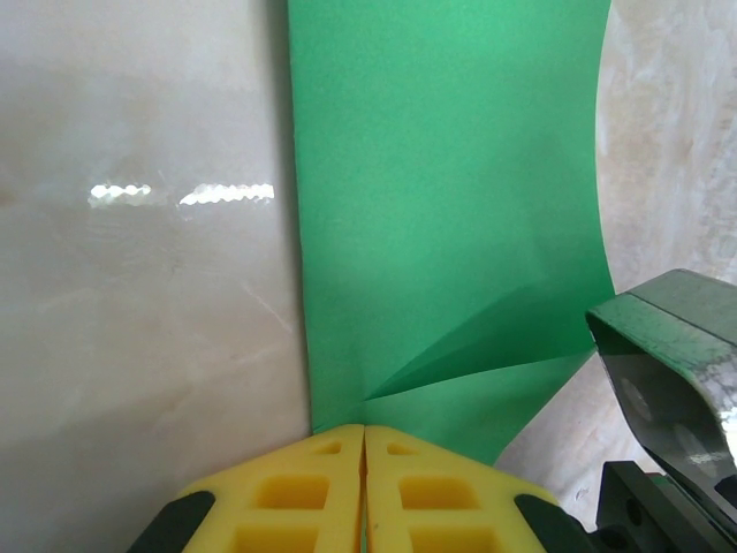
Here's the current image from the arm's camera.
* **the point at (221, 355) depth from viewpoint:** 7.1 cm.
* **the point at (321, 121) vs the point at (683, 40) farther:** The point at (683, 40).
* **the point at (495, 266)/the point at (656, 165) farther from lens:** The point at (656, 165).
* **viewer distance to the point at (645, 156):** 16.2 cm.
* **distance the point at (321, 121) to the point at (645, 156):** 14.2 cm.
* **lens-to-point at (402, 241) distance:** 9.1 cm.
